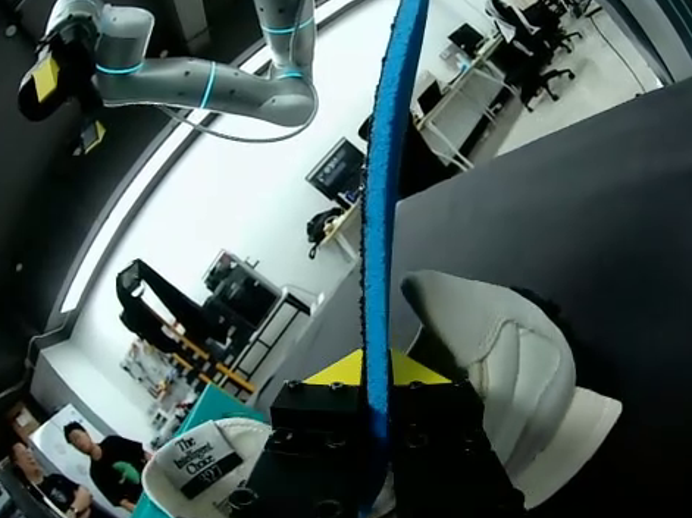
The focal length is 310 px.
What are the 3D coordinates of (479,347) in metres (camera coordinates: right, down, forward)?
(0.052, 0.036, 0.111)

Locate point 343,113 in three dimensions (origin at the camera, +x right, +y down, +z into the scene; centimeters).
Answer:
(-5.7, -158.2, 313.6)

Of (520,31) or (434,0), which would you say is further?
(434,0)

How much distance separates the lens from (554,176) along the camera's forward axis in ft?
0.906

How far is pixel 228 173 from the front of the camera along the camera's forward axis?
2.958 m

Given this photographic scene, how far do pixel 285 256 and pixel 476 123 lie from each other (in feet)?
9.271

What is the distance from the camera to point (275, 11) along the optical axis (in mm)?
379

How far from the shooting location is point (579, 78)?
1832mm

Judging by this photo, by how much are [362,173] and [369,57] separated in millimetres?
1575

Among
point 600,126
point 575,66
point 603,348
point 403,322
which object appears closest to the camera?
point 603,348

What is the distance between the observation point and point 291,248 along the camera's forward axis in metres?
3.067

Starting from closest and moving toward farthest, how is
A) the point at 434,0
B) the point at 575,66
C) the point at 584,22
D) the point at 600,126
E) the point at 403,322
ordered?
the point at 600,126, the point at 403,322, the point at 575,66, the point at 584,22, the point at 434,0

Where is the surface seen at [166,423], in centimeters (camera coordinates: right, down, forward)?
(-195.8, 178.8, 259.0)

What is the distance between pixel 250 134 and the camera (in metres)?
2.989

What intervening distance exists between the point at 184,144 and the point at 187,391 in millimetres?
2587

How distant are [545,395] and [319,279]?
3.034 metres

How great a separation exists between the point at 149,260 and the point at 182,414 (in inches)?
62.70

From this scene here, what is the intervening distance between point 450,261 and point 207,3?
3.472m

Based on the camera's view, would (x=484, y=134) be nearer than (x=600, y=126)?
No

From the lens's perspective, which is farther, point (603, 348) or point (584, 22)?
point (584, 22)

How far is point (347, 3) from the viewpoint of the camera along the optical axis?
2890mm

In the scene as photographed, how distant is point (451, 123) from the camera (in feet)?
10.975

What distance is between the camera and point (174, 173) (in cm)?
285.9
